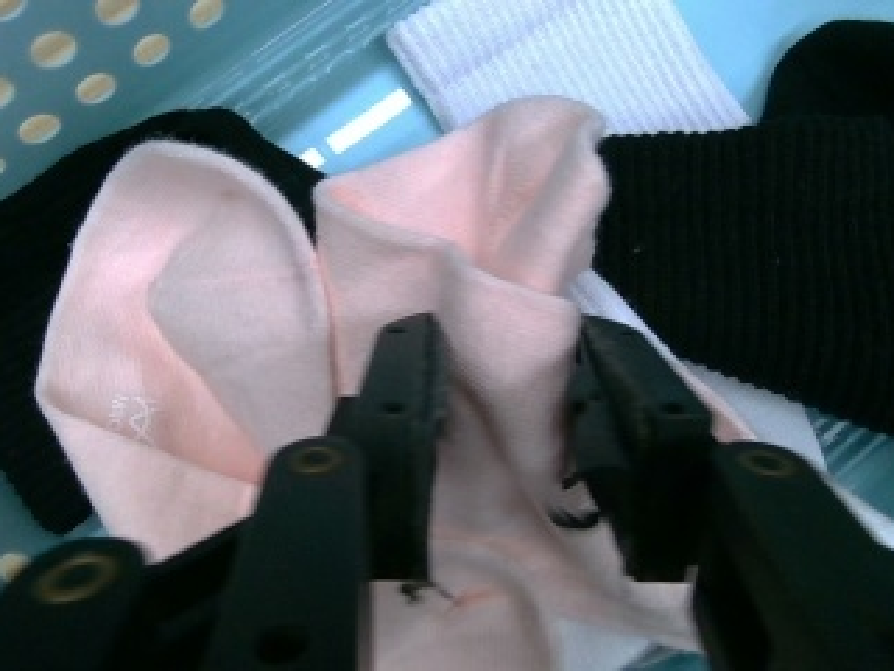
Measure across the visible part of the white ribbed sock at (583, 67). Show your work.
Actual size ≈ 8.1 cm
Endpoints: (403, 67), (711, 67)
Size in pixels = 711 - 403 = 308 px
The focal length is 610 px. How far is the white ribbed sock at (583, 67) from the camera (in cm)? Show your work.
Distance = focal length · actual size / size in pixels = 610 · 8.1 / 308 = 16.0 cm
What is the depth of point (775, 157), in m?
0.127
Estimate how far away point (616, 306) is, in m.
0.126
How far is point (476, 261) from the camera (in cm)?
10.6
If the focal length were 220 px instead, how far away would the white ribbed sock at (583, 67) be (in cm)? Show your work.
Distance = focal length · actual size / size in pixels = 220 · 8.1 / 308 = 5.8 cm
